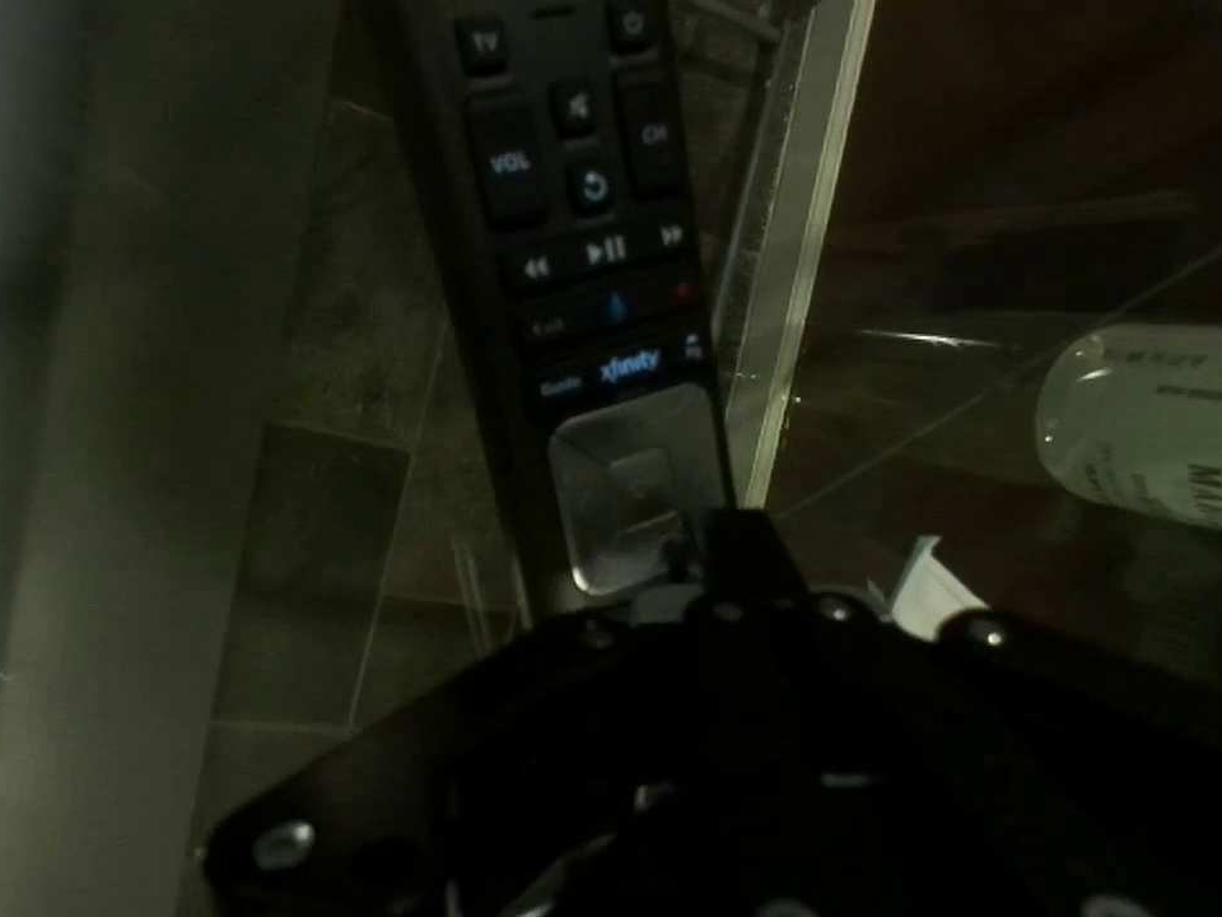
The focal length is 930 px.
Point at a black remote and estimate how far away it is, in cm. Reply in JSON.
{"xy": [531, 80], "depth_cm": 14.9}
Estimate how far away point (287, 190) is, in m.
0.168
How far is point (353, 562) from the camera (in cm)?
18.7
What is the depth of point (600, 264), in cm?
15.8
